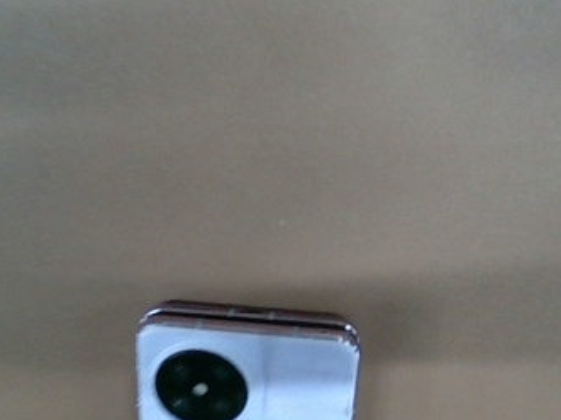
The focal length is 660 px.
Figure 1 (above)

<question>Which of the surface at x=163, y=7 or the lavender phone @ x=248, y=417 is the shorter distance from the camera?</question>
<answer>The surface at x=163, y=7.</answer>
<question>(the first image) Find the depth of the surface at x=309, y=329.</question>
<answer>8.6 in.</answer>
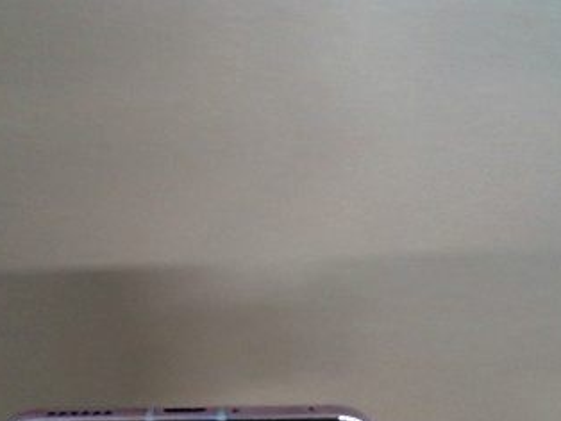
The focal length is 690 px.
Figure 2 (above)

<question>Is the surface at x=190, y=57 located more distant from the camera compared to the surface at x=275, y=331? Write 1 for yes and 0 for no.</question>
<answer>0</answer>
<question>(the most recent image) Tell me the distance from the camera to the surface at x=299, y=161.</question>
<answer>9.0 in.</answer>
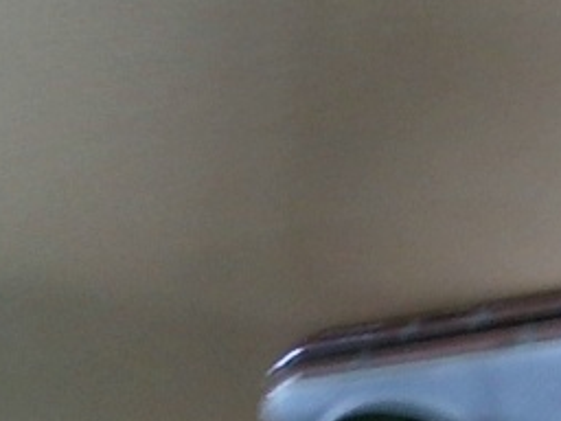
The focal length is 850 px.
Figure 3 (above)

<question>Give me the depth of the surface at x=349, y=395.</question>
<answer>6.9 in.</answer>
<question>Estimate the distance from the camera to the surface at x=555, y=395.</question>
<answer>6.4 in.</answer>
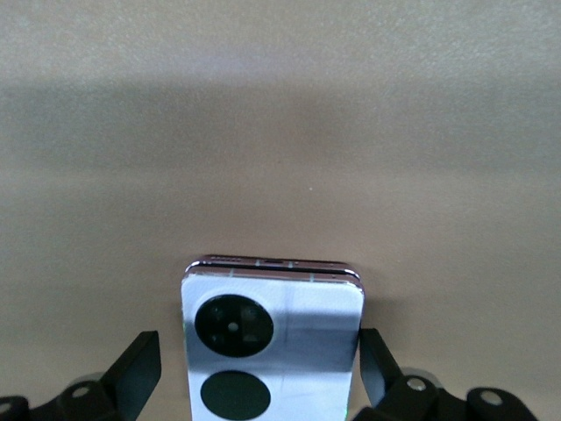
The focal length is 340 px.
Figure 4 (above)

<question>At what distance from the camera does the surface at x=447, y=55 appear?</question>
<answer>4.6 in.</answer>
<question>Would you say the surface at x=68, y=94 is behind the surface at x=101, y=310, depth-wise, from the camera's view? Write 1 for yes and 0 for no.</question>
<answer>0</answer>
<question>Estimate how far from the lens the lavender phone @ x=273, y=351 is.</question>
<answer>5.6 in.</answer>
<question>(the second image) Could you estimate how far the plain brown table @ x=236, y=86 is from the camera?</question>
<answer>8.6 in.</answer>
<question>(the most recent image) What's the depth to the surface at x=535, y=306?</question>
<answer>5.9 in.</answer>
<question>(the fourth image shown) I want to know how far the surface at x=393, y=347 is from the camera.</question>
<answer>6.4 in.</answer>
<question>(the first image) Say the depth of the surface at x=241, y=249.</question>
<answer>8.7 in.</answer>
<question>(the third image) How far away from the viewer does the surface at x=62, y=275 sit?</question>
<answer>7.6 in.</answer>
